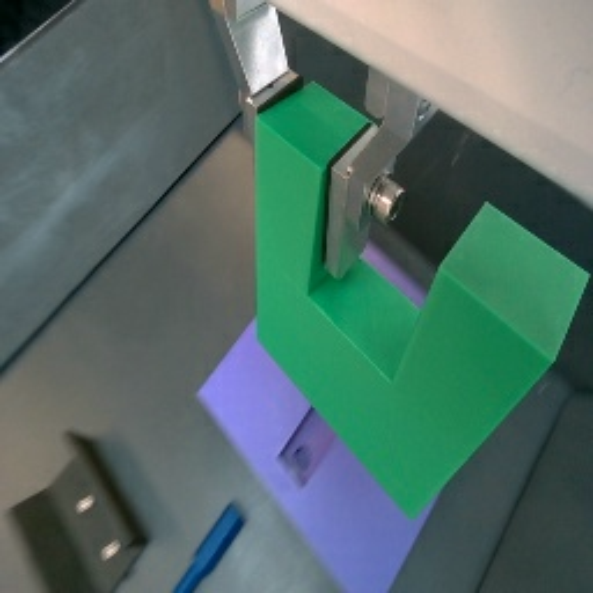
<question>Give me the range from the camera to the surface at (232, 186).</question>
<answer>54.2 centimetres</answer>
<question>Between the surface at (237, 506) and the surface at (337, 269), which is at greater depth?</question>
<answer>the surface at (237, 506)</answer>
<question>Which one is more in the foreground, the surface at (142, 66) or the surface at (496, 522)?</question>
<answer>the surface at (496, 522)</answer>
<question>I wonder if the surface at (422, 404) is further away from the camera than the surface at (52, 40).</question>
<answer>no</answer>
